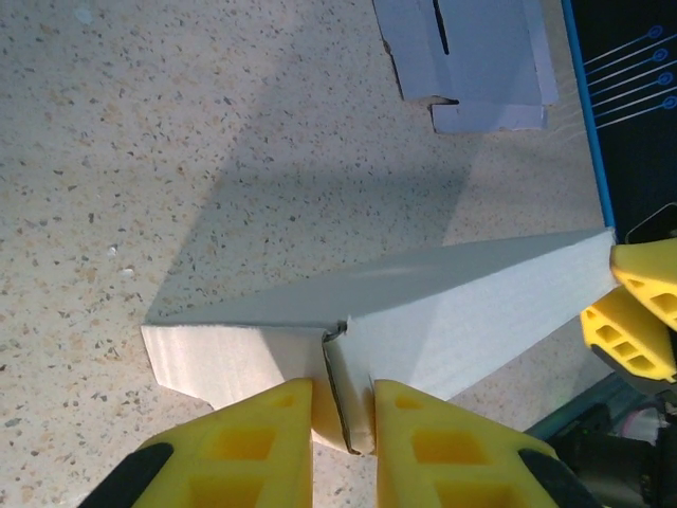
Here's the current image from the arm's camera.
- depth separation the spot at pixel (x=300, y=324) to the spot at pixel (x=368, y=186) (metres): 0.191
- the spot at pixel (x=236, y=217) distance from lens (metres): 0.220
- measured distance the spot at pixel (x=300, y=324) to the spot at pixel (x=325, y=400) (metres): 0.018
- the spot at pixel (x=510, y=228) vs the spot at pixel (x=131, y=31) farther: spot at pixel (x=510, y=228)
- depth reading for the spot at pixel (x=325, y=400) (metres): 0.089
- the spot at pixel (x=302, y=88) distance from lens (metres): 0.264
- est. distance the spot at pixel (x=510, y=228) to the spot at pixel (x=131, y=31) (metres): 0.356
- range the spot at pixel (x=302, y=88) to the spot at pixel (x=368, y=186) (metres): 0.078
